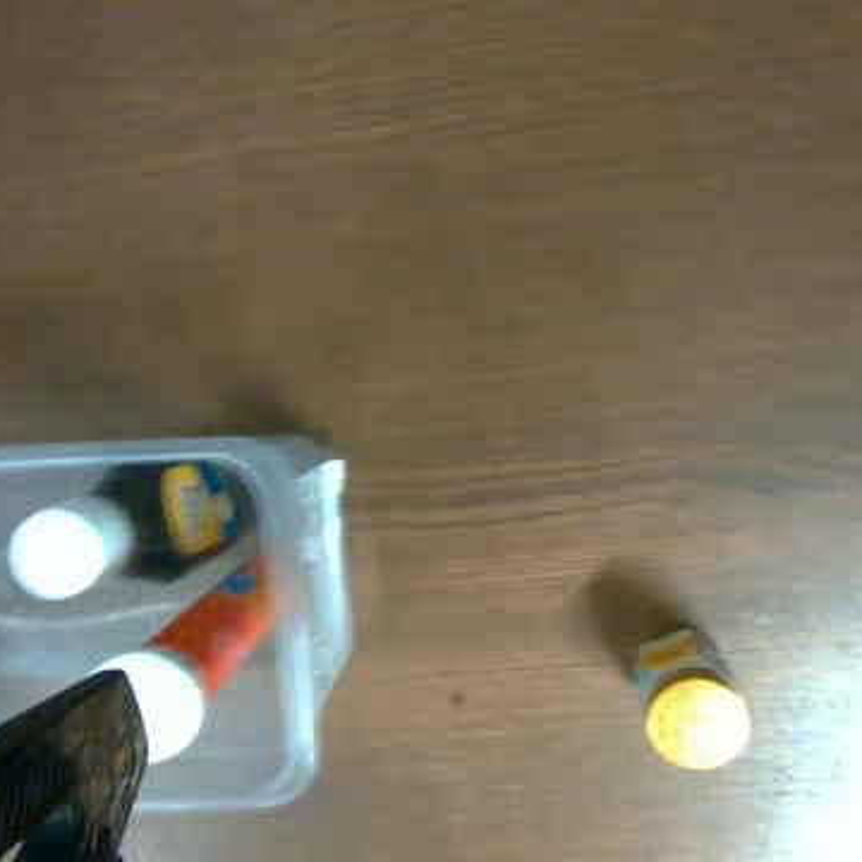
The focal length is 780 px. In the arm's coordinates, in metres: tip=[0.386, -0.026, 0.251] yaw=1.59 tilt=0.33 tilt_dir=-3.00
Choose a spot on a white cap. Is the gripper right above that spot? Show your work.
White cap: pixel (75, 539)
Spot straight below the gripper: (544, 450)
Offset right in the image ≈ -0.149 m
Offset up in the image ≈ -0.016 m
Image right, in the arm's axes = (cos(yaw), sin(yaw)) = (cos(1.59), sin(1.59)) = (-0.019, 1.000)
Image up, in the arm's axes = (-sin(yaw), cos(yaw)) = (-1.000, -0.019)
Move = offset right × image right + offset up × image up = -0.149 × (-0.019, 1.000) + (-0.016) × (-1.000, -0.019) = (0.019, -0.149) m
Target = tip + move = (0.386, -0.026) + (0.019, -0.149) = (0.405, -0.175) m
Distance to move = √(0.019² + (-0.149)²) = 0.150 m
Lined up (within 0.02 m)? 0.150 ≥ 0.02, so no
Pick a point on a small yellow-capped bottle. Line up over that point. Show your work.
Small yellow-capped bottle: pixel (697, 707)
Spot straight below the gripper: (544, 450)
Offset right in the image ≈ 0.062 m
Offset up in the image ≈ -0.096 m
Image right, in the arm's axes = (cos(yaw), sin(yaw)) = (cos(1.59), sin(1.59)) = (-0.019, 1.000)
Image up, in the arm's axes = (-sin(yaw), cos(yaw)) = (-1.000, -0.019)
Move = offset right × image right + offset up × image up = 0.062 × (-0.019, 1.000) + (-0.096) × (-1.000, -0.019) = (0.095, 0.064) m
Target = tip + move = (0.386, -0.026) + (0.095, 0.064) = (0.481, 0.038) m
Distance to move = √(0.095² + 0.064²) = 0.115 m
Lined up already (within 0.02 m)? 0.115 ≥ 0.02, so no
